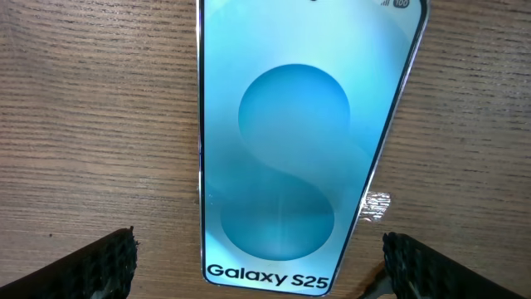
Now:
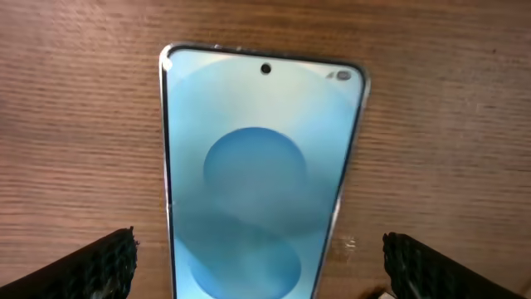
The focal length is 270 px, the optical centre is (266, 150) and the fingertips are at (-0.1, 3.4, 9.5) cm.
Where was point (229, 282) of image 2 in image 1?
[259, 235]
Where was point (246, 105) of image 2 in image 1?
[287, 38]
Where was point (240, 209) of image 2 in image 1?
[274, 158]
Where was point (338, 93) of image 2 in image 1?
[395, 24]
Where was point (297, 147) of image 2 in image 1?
[342, 89]
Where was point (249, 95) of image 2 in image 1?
[292, 26]
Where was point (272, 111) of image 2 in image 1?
[317, 47]
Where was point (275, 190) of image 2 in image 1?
[313, 138]
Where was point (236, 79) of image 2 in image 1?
[280, 7]
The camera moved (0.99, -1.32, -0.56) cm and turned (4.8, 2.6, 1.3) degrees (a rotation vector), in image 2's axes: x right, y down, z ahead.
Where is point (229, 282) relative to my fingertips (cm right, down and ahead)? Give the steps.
Match in image 1: (259, 235)
Lens distortion: small
Without the rotation = (259, 235) rotated by (-4.8, -2.6, -1.3) degrees = (249, 261)
Shift in y = 261 - 282 = -21 px
Pixels from centre = 261 - 150 = 111 px
Depth = (focal length * move down - pixels from centre * move ahead) / shift = (270 * (-1.32) - 111 * (-0.56)) / (-21) = (-356.4 - (-62.16)) / (-21) = -294.24 / (-21) = 14.0 cm
Right of the camera = (x - centre x) * depth / focal length = (229 - 266) * 14.0 / 270 = -1.9 cm
Down from the camera = (y - centre y) * depth / focal length = (282 - 150) * 14.0 / 270 = 6.8 cm
From the fingertips = (right, down, depth) - fingertips = (-1.9, 6.8, 14.0) - (-0.1, 3.4, 9.5) = (-1.8, 3.4, 4.5) cm
Between the fingers? no
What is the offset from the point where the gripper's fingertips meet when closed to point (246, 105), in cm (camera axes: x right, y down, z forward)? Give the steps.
Match in image 1: (287, 38)
Lens distortion: small
Without the rotation = (287, 38) rotated by (-4.8, -2.6, -1.3) degrees = (272, 64)
Shift in y = 64 - 105 = -41 px
Pixels from centre = 64 - 150 = -86 px
Depth = (focal length * move down - pixels from centre * move ahead) / shift = (270 * (-1.32) - (-86) * (-0.56)) / (-41) = (-356.4 - 48.16) / (-41) = -404.56 / (-41) = 9.9 cm
Right of the camera = (x - centre x) * depth / focal length = (246 - 266) * 9.9 / 270 = -0.7 cm
Down from the camera = (y - centre y) * depth / focal length = (105 - 150) * 9.9 / 270 = -1.6 cm
From the fingertips = (right, down, depth) - fingertips = (-0.7, -1.6, 9.9) - (-0.1, 3.4, 9.5) = (-0.6, -5.0, 0.4) cm
Between the fingers? no
